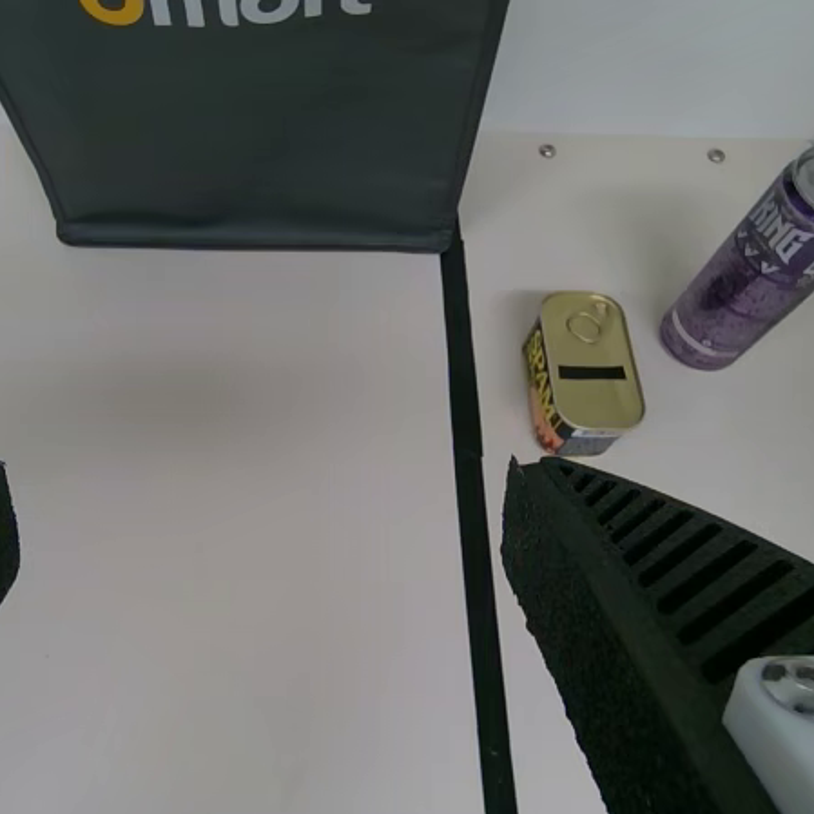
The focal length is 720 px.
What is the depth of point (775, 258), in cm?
39.7
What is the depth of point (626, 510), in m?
0.10
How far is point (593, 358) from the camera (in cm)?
45.0
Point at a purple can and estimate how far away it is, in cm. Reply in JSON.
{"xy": [776, 265], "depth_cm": 39.9}
